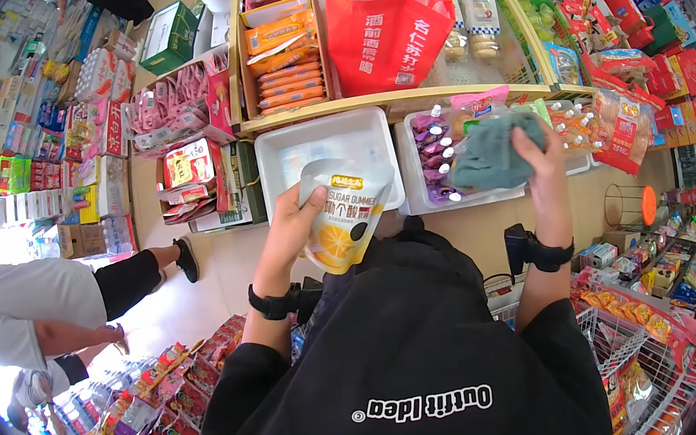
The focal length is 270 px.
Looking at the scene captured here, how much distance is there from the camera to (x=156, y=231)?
128.0cm

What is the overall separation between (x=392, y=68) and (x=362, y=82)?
3.70 inches

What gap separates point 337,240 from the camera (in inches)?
13.87

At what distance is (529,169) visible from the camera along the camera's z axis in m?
0.239

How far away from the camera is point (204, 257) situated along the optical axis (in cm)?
132.2

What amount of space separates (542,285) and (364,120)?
508 mm

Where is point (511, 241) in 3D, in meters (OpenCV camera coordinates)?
(0.217, 0.035, 0.305)

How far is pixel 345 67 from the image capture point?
0.558 m

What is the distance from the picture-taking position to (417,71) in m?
0.502

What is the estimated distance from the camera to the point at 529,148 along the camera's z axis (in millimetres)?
229

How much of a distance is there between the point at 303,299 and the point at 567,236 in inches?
14.25

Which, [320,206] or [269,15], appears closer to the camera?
[320,206]

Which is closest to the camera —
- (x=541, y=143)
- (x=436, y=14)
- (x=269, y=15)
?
(x=541, y=143)

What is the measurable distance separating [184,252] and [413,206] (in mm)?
1272

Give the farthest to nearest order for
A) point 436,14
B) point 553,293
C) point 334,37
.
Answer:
point 334,37, point 436,14, point 553,293

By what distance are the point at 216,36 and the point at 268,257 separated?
80.0 cm

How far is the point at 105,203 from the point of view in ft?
3.497

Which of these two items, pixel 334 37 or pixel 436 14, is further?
pixel 334 37

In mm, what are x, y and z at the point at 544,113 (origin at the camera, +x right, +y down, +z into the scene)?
(452, -232, 449)

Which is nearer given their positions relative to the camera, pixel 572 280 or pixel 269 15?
pixel 269 15

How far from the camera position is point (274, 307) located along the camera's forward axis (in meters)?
0.324

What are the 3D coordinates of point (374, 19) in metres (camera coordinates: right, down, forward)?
(0.044, -0.329, 0.349)

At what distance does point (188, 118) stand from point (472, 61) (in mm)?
797
